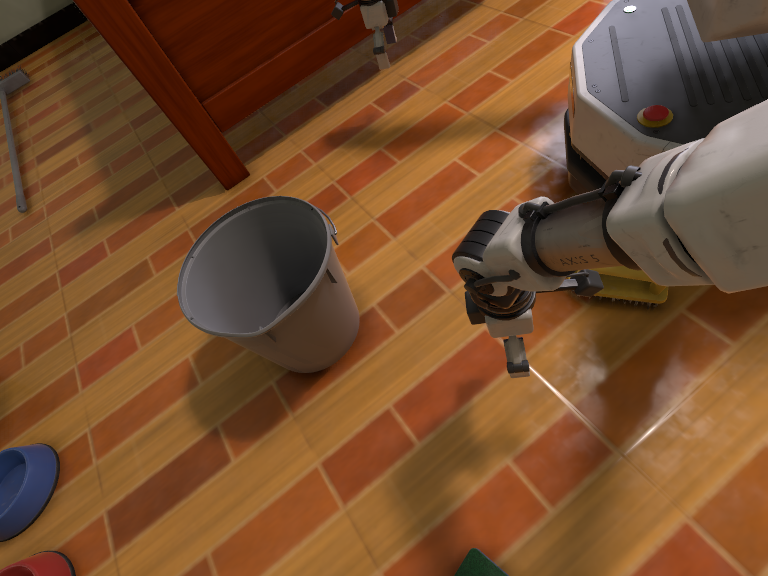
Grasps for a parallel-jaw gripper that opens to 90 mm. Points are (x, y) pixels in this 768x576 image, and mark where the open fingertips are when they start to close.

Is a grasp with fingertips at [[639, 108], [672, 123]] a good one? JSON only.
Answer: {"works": true}

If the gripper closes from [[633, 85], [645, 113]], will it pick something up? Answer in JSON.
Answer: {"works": false, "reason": "finger_hits_object"}

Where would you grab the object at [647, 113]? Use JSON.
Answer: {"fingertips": [[634, 115], [676, 117]]}

